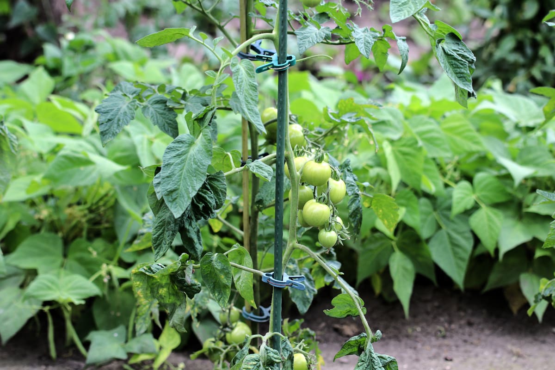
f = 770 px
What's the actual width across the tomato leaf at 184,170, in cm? 5.8 centimeters.
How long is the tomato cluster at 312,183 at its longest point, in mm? 209 millimeters.
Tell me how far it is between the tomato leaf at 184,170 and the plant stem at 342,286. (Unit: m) 0.301 meters.
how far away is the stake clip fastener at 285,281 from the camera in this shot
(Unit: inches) 42.8 inches.
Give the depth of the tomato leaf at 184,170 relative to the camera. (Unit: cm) 96.6 centimeters.
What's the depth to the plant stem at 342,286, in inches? 43.5 inches.
